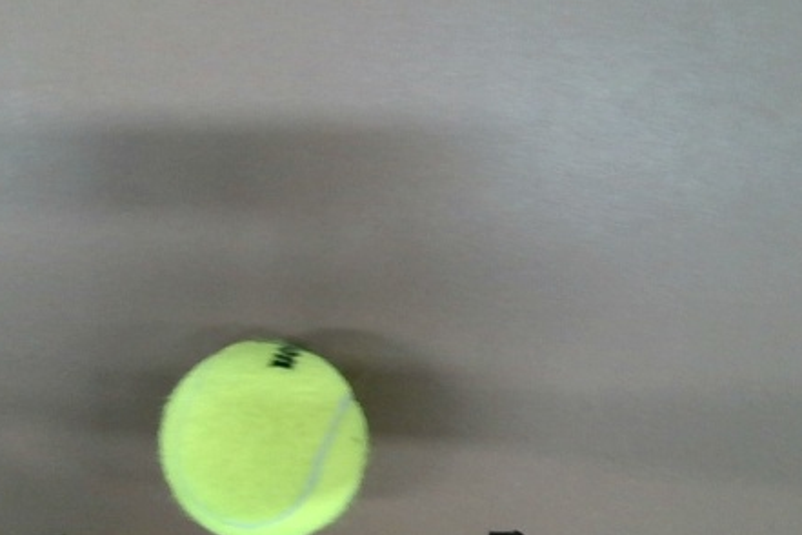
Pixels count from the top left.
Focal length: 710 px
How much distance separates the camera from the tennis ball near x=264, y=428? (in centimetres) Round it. Depth: 22 cm.
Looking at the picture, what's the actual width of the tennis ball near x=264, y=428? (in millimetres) I'd say 66 mm.
